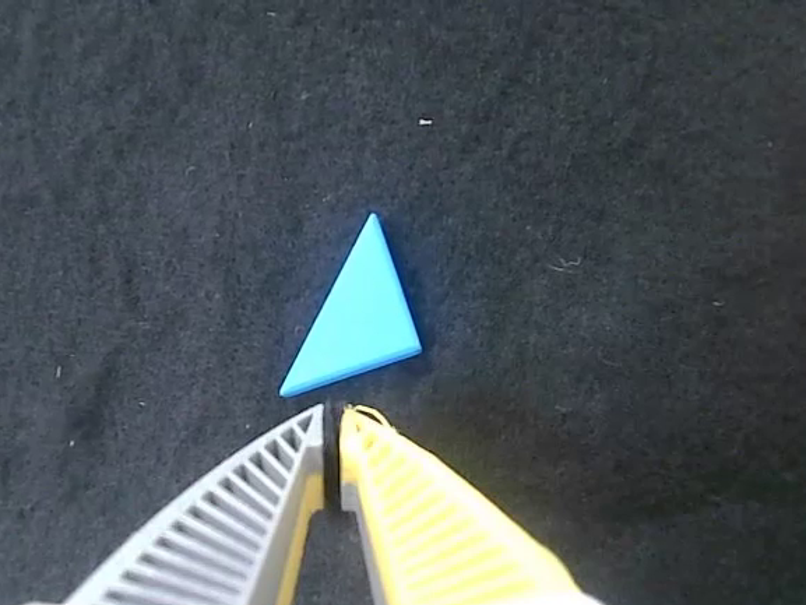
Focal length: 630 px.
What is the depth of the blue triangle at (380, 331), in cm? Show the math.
Real size ≈ 2.4 cm
Edge pixels: (324, 302), (420, 352)
Apparent size = √((420 − 324)² + (352 − 302)²) = 108 px
Depth = focal length × real size ÷ apparent size = 630 × 2.4 ÷ 108 = 14.0 cm
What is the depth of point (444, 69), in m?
0.157
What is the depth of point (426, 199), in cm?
15.2
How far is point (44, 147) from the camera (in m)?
0.174
